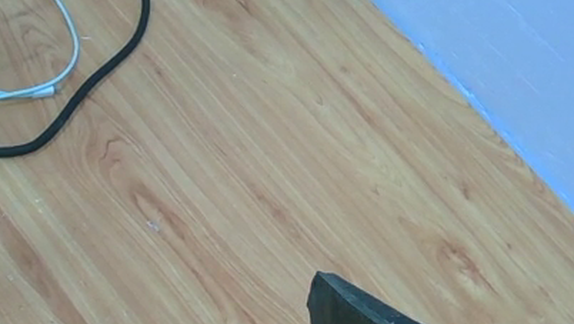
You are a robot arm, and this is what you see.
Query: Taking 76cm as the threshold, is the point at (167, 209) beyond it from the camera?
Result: No.
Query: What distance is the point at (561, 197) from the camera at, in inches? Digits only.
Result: 24.5
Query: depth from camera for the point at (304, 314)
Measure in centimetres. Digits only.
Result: 43.2
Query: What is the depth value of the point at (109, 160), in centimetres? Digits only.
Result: 42.1
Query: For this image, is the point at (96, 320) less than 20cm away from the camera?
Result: No.
